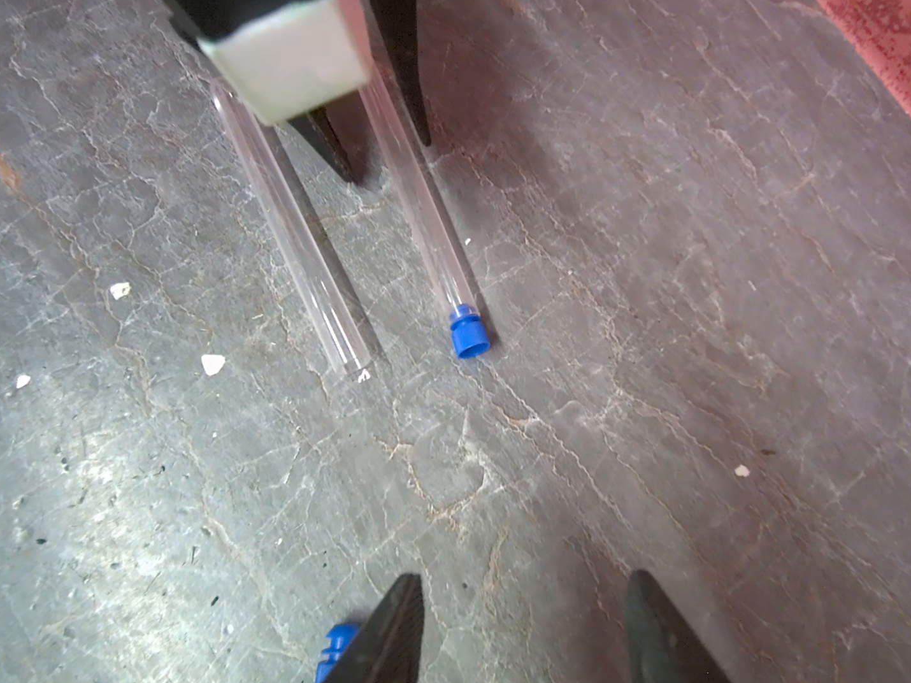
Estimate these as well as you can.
[INFO] finger alignment to the blue stopper @ [468, 330]: Left 2 centimeters, up 2 centimeters.
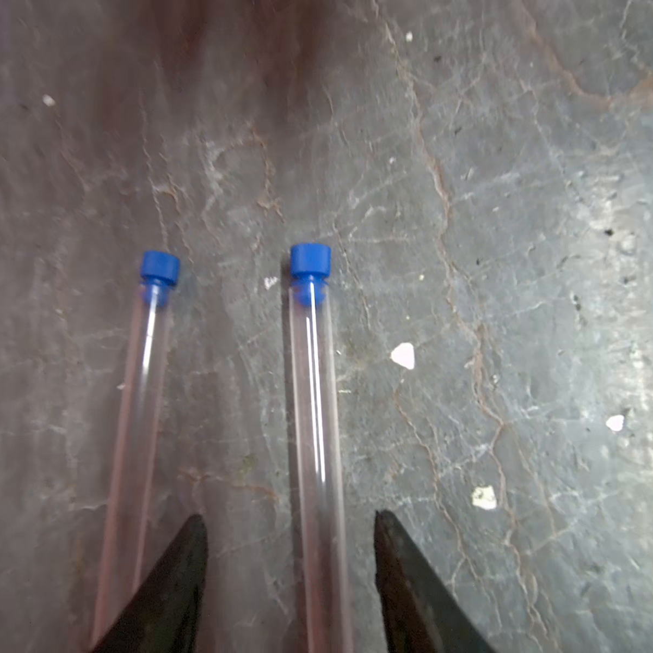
[INFO] finger alignment to the tube @ [325, 565]: Right 1 centimeter, down 4 centimeters.
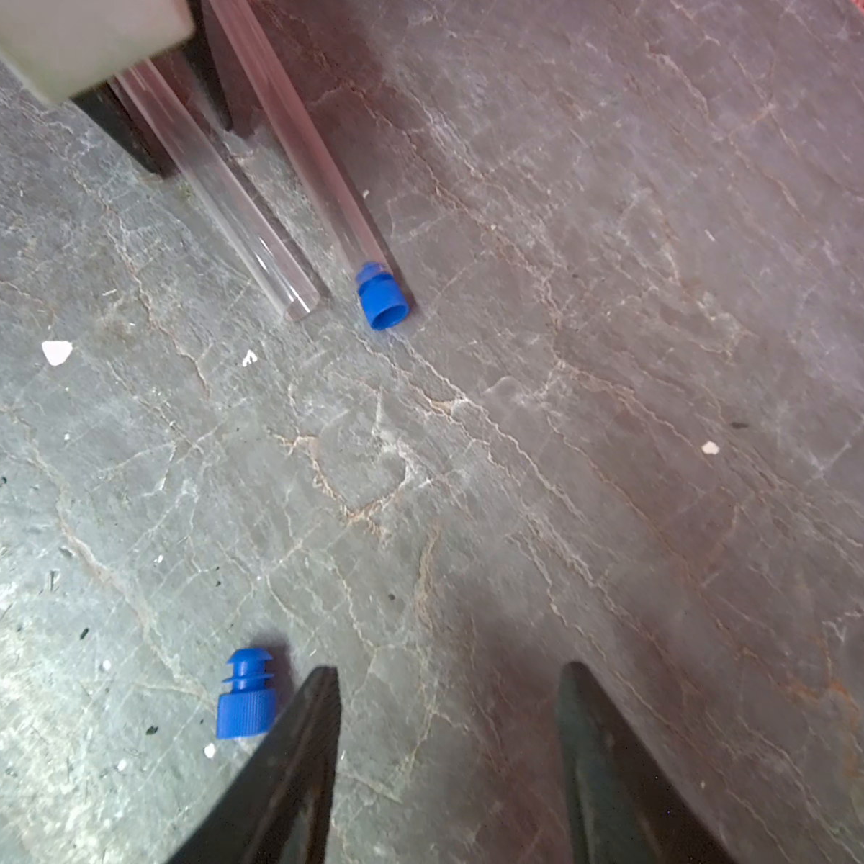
[INFO] finger alignment to the blue stopper @ [246, 709]: Left 5 centimeters, down 4 centimeters.
